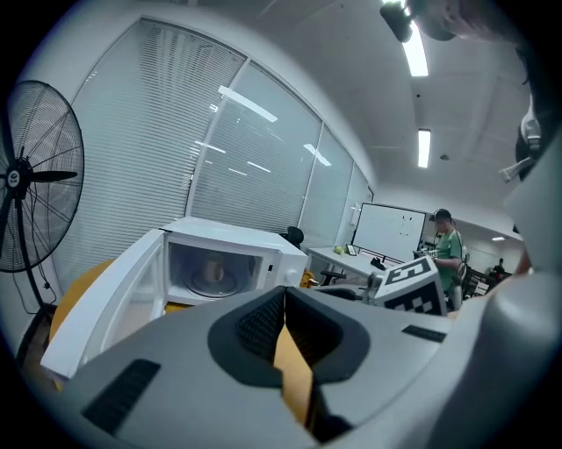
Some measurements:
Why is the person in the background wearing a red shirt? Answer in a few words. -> The shirt is actually green.
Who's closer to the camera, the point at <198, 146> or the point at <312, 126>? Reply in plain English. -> The point at <198, 146>, by the look of it.
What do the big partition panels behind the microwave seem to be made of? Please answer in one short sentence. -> They seem to be made of glass, with blinds behind them.
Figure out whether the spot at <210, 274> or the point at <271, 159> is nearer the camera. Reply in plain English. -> The nearer one is the spot at <210, 274>.
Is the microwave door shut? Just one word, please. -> No
